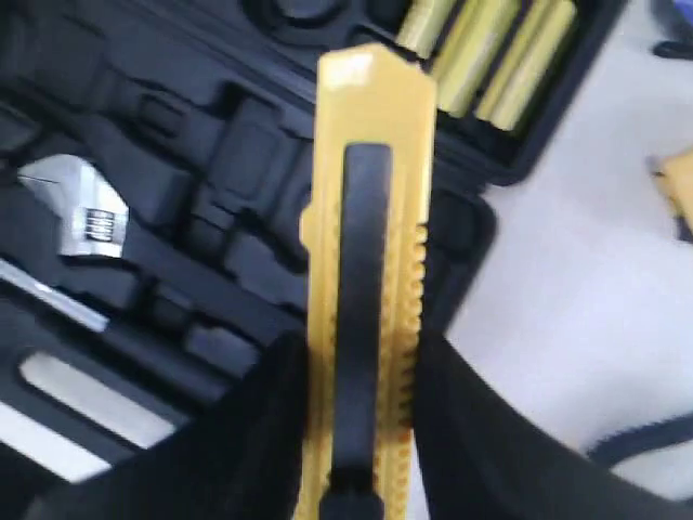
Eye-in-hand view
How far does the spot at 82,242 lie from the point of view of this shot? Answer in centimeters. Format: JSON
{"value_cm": 26.8}
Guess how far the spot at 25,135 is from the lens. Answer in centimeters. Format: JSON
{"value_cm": 26.5}
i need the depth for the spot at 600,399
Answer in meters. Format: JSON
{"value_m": 0.280}
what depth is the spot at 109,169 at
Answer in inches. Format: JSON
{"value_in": 10.3}
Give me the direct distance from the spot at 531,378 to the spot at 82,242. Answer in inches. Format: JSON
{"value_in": 9.4}
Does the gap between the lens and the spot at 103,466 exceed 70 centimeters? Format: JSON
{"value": false}
